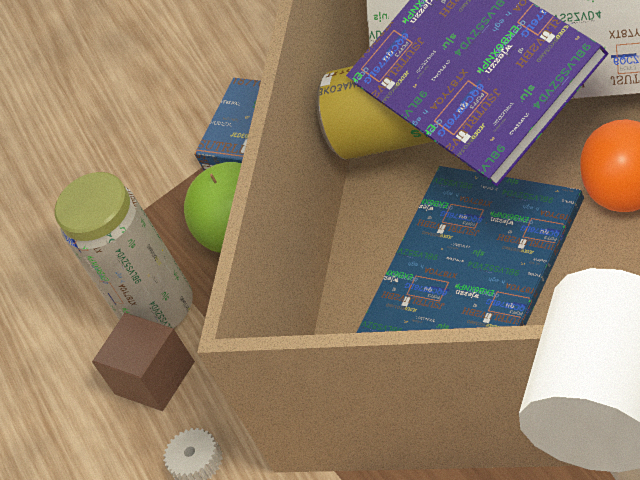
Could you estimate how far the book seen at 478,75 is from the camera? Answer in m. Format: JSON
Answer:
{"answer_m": 1.84}
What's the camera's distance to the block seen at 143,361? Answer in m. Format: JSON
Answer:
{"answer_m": 1.92}
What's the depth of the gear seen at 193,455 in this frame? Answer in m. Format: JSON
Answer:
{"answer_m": 1.89}
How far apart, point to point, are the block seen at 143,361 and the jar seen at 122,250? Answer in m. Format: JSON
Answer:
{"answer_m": 0.09}
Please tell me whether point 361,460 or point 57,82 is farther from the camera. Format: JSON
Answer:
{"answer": "point 57,82"}
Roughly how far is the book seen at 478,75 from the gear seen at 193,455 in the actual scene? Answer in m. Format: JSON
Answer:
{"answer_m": 0.37}
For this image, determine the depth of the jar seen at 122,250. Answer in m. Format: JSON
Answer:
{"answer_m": 1.90}
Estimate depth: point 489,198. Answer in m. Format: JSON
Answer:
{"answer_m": 1.95}
